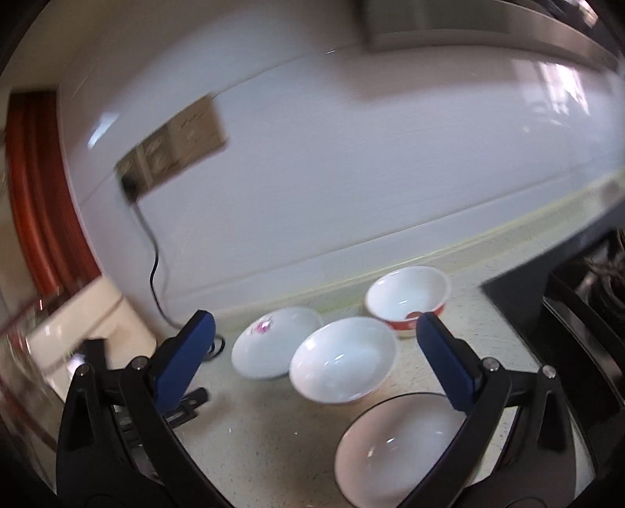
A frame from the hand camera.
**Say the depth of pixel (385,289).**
Approx. 31.4 cm

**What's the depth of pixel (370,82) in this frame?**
Approx. 29.0 cm

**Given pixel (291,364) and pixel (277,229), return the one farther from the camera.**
Pixel (277,229)

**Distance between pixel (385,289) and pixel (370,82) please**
Approx. 30.0 cm

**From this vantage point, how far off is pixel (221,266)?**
Approx. 40.5 cm

